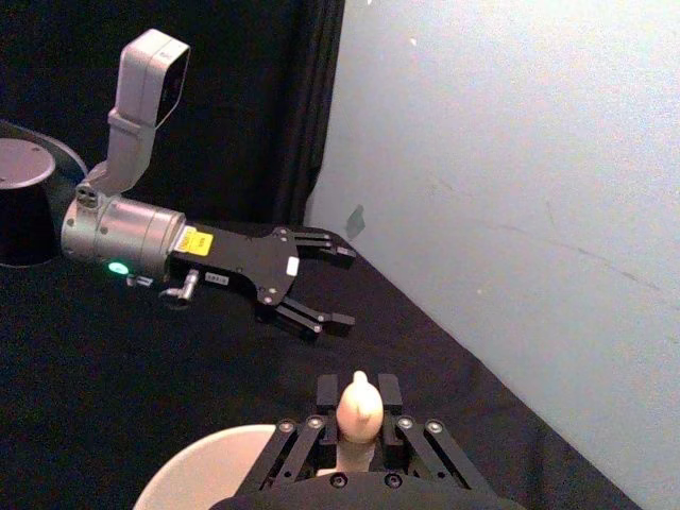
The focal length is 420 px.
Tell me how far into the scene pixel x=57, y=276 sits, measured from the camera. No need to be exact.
49 cm
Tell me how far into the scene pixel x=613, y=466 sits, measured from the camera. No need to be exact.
38 cm
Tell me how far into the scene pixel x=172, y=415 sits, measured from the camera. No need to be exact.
34 cm
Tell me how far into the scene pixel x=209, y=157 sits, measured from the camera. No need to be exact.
90 cm
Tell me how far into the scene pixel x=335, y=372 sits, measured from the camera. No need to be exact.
44 cm
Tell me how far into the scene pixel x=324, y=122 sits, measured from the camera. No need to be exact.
92 cm
